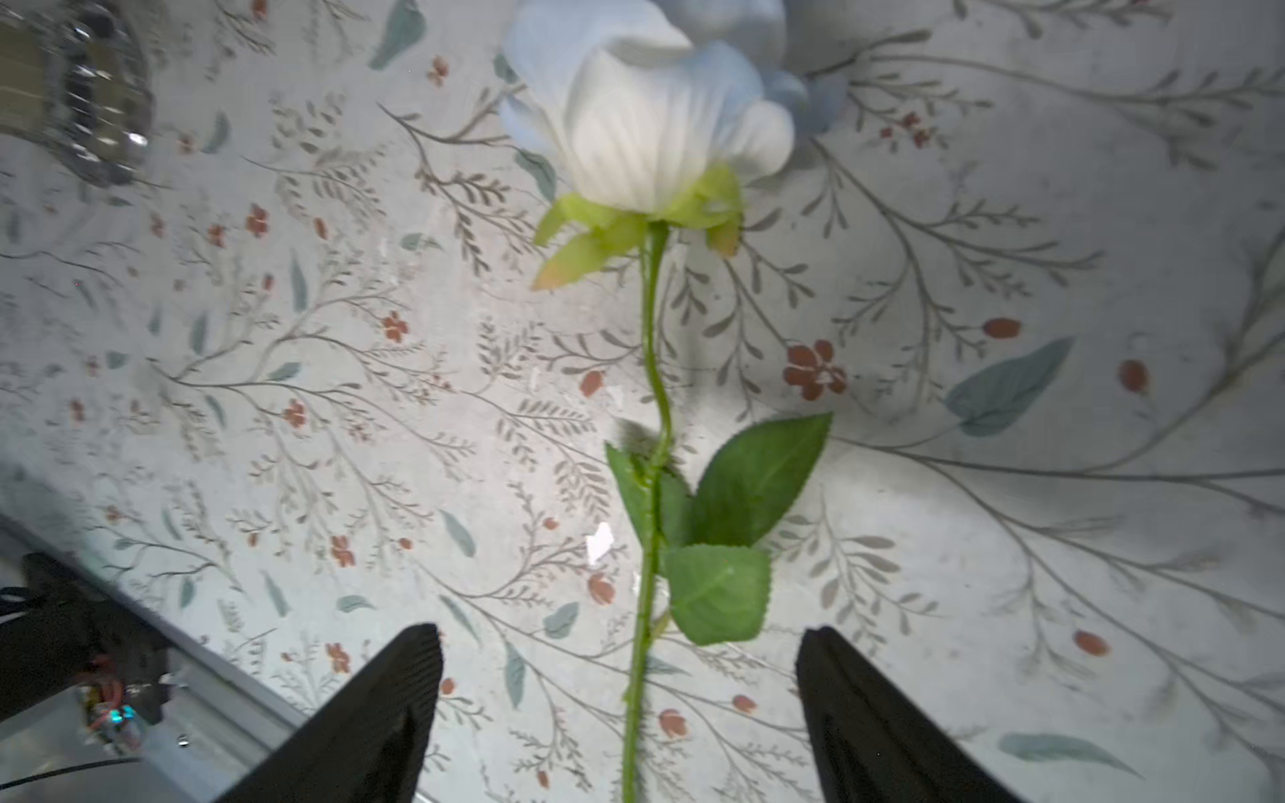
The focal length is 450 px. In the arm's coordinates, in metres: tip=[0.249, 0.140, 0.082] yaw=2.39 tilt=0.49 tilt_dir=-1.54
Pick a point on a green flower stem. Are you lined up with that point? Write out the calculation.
Green flower stem: at (662, 444)
Where the gripper would land: (693, 524)
Error right in the picture ≈ -0.013 m
Error up in the picture ≈ 0.025 m
Picture right, in the arm's axes = (cos(yaw), sin(yaw)) = (cos(2.39), sin(2.39)) = (-0.731, 0.683)
Picture up, in the arm's axes = (-sin(yaw), cos(yaw)) = (-0.683, -0.731)
Move = error right × picture right + error up × picture up = -0.013 × (-0.731, 0.683) + 0.025 × (-0.683, -0.731) = (-0.008, -0.027) m
Target = tip + move = (0.249, 0.140) + (-0.008, -0.027) = (0.241, 0.113) m
Distance to move = √((-0.008)² + (-0.027)²) = 0.028 m
Lined up (within 0.02 m)? 0.028 ≥ 0.02, so no
